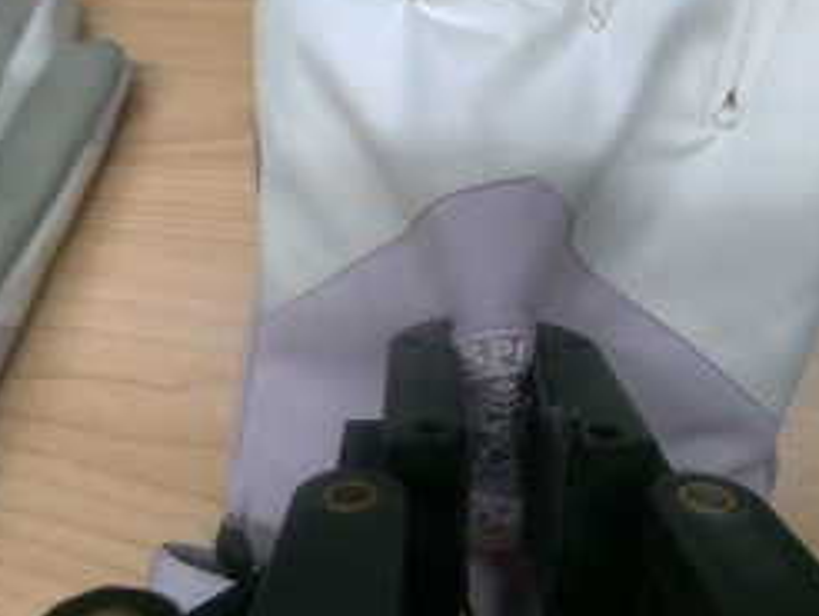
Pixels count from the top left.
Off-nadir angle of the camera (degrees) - 27 deg
